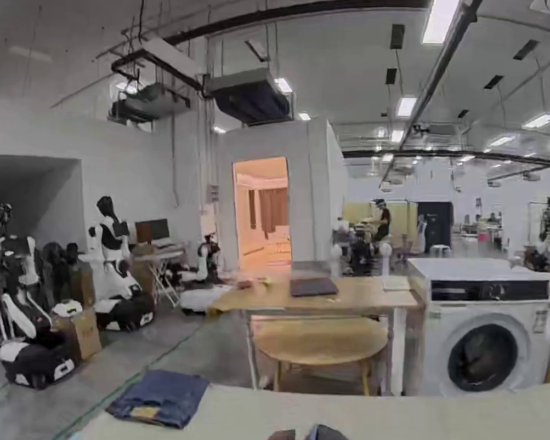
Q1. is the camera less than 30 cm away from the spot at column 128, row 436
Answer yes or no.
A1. no

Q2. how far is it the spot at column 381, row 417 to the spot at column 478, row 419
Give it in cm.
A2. About 27.5 cm, straight-line.

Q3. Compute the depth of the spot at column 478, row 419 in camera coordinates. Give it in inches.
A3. That's 22.5 in.

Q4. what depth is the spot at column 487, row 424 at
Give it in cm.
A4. Close to 54.6 cm.

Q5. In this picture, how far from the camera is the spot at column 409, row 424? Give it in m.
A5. Close to 0.614 m.

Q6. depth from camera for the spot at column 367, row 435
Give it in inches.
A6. The spot at column 367, row 435 sits about 23.4 in away.

